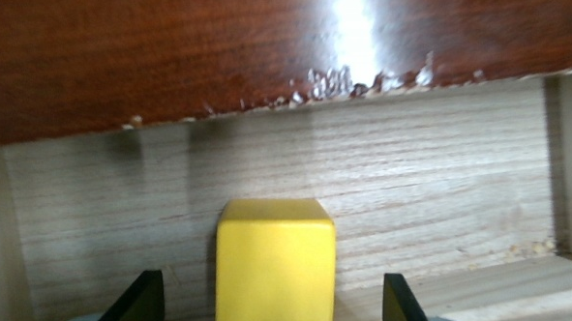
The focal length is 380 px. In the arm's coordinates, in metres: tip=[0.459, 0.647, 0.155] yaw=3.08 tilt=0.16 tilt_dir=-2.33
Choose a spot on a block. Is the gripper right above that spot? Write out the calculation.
Block: at (276, 266)
Spot straight below the gripper: (276, 282)
Error right in the picture ≈ -0.001 m
Error up in the picture ≈ 0.009 m
Picture right, in the arm's axes = (cos(yaw), sin(yaw)) = (cos(3.08), sin(3.08)) = (-0.998, 0.062)
Picture up, in the arm's axes = (-sin(yaw), cos(yaw)) = (-0.062, -0.998)
Move = error right * picture right + error up * picture up = -0.001 * (-0.998, 0.062) + 0.009 * (-0.062, -0.998) = (0.000, -0.009) m
Target = tip + move = (0.459, 0.647) + (0.000, -0.009) = (0.459, 0.638) m
Length of the move = sqrt(0.000^2 + (-0.009)^2) = 0.009 m
Lined up (within 0.02 m)? 0.009 < 0.02, so yes
